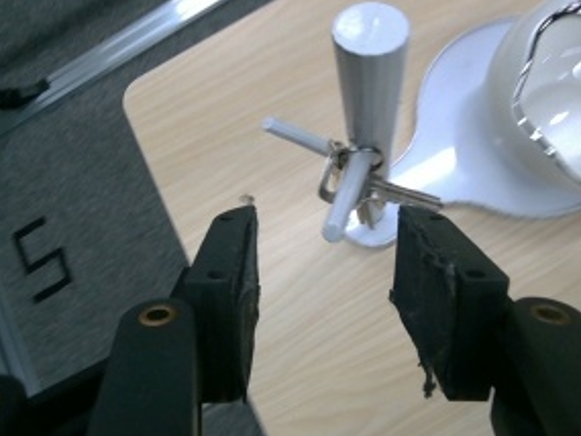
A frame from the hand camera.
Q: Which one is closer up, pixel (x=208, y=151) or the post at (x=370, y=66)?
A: The post at (x=370, y=66).
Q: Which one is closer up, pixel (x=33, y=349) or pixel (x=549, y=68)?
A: Pixel (x=549, y=68).
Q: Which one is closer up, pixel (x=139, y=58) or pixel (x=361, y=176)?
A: Pixel (x=361, y=176).
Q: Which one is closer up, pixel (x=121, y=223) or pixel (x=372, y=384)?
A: Pixel (x=372, y=384).
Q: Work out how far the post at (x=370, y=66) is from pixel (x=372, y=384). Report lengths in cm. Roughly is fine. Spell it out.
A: Twenty-seven centimetres.
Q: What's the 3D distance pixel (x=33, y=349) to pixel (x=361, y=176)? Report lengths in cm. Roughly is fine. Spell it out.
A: One hundred fifteen centimetres.
